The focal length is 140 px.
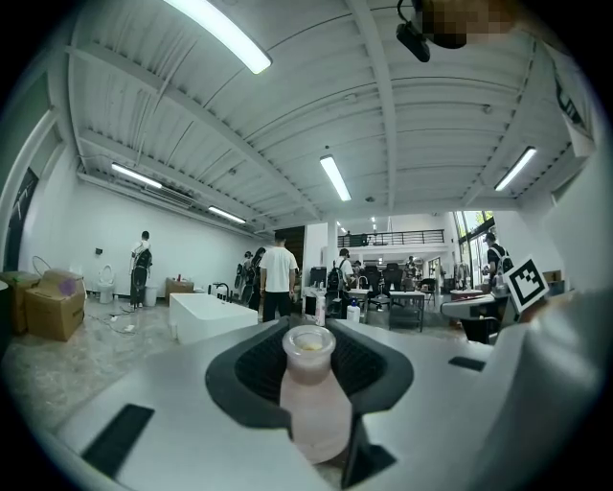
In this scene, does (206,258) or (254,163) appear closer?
(254,163)

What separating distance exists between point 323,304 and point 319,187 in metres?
2.74

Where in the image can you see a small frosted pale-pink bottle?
(312, 397)

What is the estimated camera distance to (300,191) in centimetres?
326.5

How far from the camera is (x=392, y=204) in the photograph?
310.0 centimetres

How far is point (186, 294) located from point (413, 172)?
4.67 meters

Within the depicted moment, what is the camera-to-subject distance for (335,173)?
2069 millimetres

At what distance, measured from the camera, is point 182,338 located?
1.43m

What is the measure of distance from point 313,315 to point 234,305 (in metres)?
1.98

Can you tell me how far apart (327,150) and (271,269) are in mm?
2045

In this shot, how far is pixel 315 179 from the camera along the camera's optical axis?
2.80 m

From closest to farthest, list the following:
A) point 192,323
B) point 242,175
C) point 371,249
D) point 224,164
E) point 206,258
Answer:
point 192,323 < point 224,164 < point 242,175 < point 206,258 < point 371,249

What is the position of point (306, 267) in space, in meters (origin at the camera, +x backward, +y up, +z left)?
(-4.505, -0.634, -0.029)

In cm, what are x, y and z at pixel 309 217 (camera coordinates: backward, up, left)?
(-441.5, 91.9, -11.7)

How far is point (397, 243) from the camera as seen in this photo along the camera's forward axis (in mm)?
6262

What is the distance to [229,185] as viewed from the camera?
3.04 m

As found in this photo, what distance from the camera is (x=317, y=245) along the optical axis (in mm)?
5183
